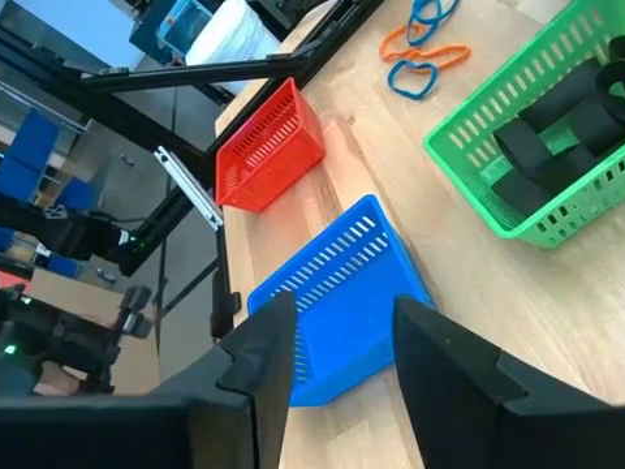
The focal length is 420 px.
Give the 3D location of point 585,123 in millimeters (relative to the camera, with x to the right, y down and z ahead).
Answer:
(161, -66, 249)

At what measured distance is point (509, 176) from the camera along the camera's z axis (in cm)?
28.5

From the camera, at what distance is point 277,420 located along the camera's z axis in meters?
0.079

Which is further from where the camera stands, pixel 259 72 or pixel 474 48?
pixel 259 72

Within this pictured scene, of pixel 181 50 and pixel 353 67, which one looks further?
pixel 181 50

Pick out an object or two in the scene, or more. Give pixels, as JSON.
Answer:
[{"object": "green basket", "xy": [567, 124]}]

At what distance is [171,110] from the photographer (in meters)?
3.983

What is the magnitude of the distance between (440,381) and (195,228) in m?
2.740

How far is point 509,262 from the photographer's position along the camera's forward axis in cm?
28.6

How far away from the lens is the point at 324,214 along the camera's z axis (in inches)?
17.84

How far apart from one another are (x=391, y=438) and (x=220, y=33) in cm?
218.4

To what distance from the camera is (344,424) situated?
1.065 ft

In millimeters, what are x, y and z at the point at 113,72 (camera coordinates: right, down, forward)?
(-264, -215, 553)

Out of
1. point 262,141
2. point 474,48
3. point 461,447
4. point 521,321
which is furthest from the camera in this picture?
point 262,141

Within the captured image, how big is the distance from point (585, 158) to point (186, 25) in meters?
2.707

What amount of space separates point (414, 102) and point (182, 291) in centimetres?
224.5

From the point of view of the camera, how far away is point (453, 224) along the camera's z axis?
1.084 ft

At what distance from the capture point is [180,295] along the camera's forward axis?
2449mm
